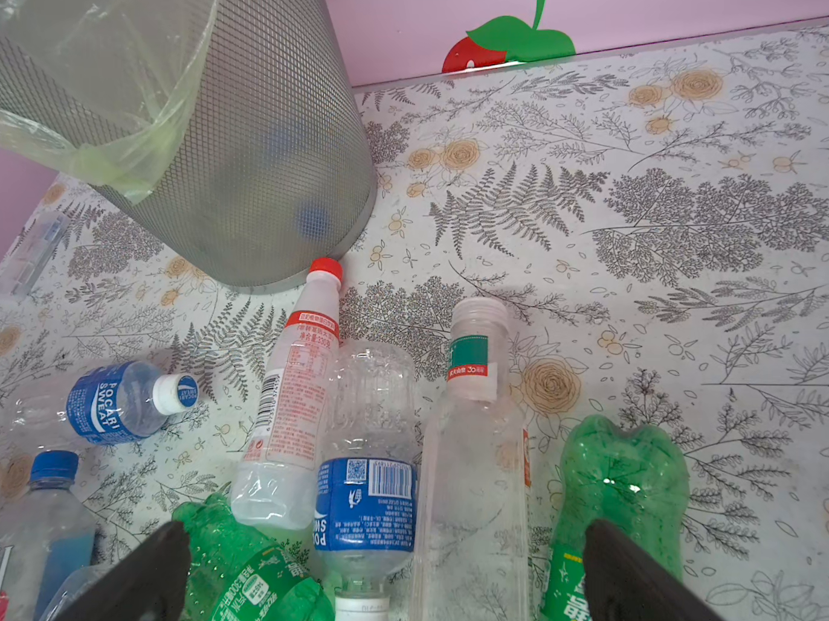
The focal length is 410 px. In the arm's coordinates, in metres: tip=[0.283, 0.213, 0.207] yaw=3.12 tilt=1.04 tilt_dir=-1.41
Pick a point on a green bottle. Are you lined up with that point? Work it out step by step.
Green bottle: at (258, 609)
Going straight down, the gripper lands at: (461, 564)
Gap right in the image ~ -0.112 m
Gap up in the image ~ -0.018 m
Image right, in the arm's axes = (cos(yaw), sin(yaw)) = (cos(3.12), sin(3.12)) = (-1.000, 0.022)
Image up, in the arm's axes = (-sin(yaw), cos(yaw)) = (-0.022, -1.000)
Move = gap right * image right + gap up * image up = -0.112 * (-1.000, 0.022) + (-0.018) * (-0.022, -1.000) = (0.112, 0.016) m
Target = tip + move = (0.283, 0.213) + (0.112, 0.016) = (0.395, 0.229) m
Length of the move = sqrt(0.112**2 + 0.016**2) = 0.113 m
Lined up (within 0.02 m)? 0.113 >= 0.02, so no
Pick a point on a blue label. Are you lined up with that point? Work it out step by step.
Blue label: at (367, 506)
Going straight down, the gripper lands at: (461, 564)
Gap right in the image ~ -0.049 m
Gap up in the image ~ 0.027 m
Image right, in the arm's axes = (cos(yaw), sin(yaw)) = (cos(3.12), sin(3.12)) = (-1.000, 0.022)
Image up, in the arm's axes = (-sin(yaw), cos(yaw)) = (-0.022, -1.000)
Move = gap right * image right + gap up * image up = -0.049 * (-1.000, 0.022) + 0.027 * (-0.022, -1.000) = (0.048, -0.028) m
Target = tip + move = (0.283, 0.213) + (0.048, -0.028) = (0.331, 0.185) m
Length of the move = sqrt(0.048**2 + (-0.028)**2) = 0.056 m
Lined up (within 0.02 m)? 0.056 >= 0.02, so no
